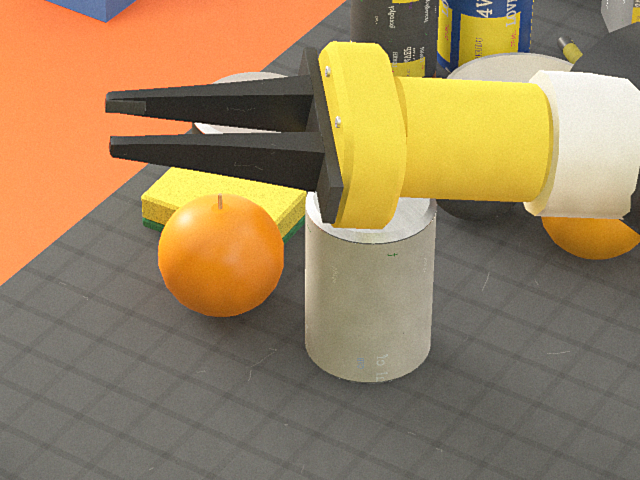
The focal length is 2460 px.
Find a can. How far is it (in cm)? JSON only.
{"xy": [370, 293], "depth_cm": 138.3}
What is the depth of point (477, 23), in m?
1.645
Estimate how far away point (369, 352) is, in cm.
141.0
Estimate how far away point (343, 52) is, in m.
1.111
